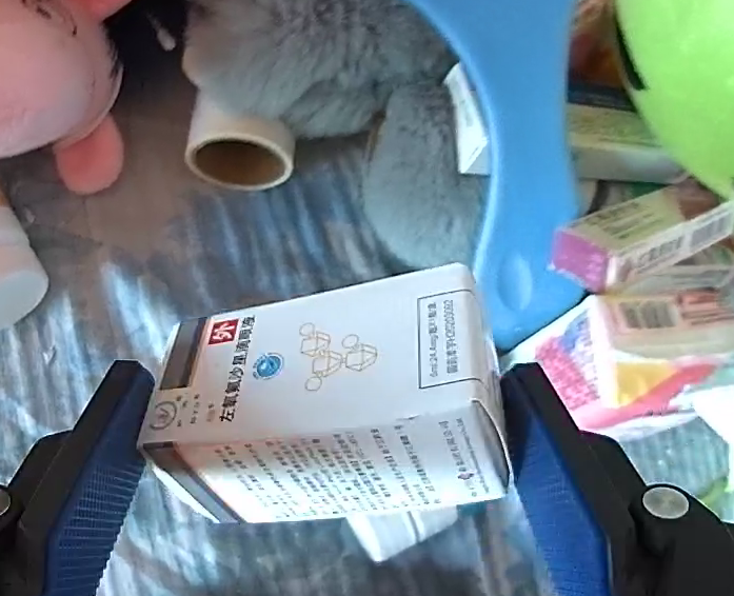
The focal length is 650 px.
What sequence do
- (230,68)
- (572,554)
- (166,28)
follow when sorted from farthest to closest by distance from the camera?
(166,28) > (230,68) > (572,554)

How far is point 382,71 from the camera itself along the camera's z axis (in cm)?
23.6

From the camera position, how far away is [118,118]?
10.95 inches

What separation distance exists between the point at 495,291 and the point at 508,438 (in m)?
0.146

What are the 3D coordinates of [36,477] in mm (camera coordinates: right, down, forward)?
(-47, 28, 83)

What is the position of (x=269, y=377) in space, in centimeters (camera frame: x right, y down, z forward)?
(-1.6, 1.3, 10.7)

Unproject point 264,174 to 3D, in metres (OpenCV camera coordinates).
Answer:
(-0.045, -0.054, 0.280)

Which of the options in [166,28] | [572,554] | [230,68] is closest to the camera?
[572,554]

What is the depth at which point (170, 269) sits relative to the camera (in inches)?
10.39

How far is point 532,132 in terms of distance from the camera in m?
0.220

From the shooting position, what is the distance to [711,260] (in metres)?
0.280

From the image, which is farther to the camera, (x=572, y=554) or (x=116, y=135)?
(x=116, y=135)

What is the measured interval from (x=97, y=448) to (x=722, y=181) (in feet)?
0.807

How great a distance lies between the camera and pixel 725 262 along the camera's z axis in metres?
0.282

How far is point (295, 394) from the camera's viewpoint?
103mm

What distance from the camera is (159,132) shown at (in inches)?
11.11

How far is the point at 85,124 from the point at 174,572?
0.178 metres

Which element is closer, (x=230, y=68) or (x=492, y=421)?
(x=492, y=421)

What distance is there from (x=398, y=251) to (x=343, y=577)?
0.445 feet

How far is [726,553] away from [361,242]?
233mm

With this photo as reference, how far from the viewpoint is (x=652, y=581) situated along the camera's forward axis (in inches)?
2.78

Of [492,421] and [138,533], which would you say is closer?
[492,421]

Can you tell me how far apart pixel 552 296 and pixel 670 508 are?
0.180 meters
